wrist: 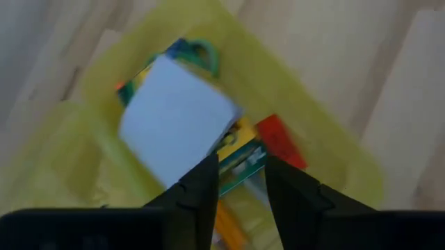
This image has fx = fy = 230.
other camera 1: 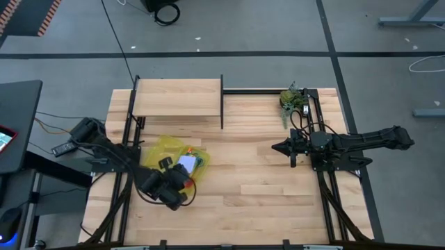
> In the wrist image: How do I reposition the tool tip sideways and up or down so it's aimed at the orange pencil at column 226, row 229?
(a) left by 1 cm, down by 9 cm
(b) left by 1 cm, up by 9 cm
(a)
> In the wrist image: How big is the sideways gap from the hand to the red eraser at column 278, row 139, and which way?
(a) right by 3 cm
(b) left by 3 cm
(a)
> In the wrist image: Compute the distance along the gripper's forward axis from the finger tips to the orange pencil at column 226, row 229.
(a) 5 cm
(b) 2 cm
(a)
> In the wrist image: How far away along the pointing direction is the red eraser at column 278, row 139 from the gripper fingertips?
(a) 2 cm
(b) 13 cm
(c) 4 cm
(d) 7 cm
(d)
